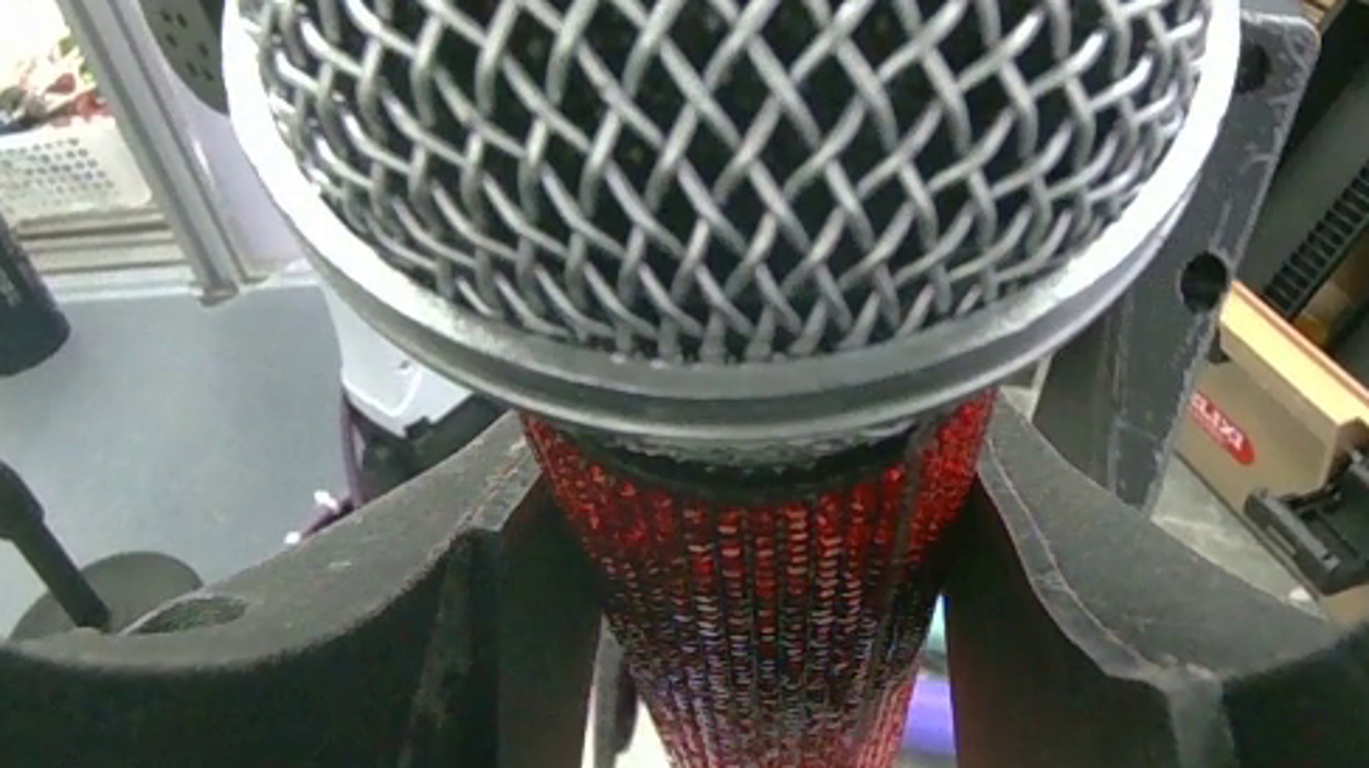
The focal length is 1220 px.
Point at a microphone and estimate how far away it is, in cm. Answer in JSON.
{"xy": [732, 32], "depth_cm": 5.6}
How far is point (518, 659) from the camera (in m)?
0.092
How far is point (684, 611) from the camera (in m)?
0.105
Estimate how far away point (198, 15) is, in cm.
45.9
